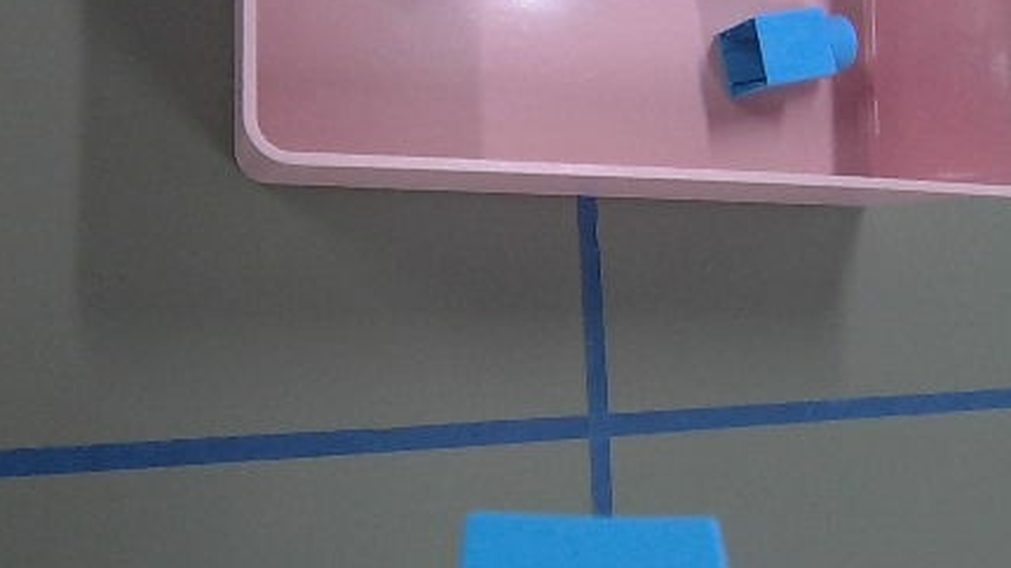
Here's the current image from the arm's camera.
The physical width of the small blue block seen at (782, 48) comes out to 31 millimetres.
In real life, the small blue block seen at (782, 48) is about 61 millimetres long.
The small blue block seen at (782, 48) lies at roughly 476 millimetres from the camera.
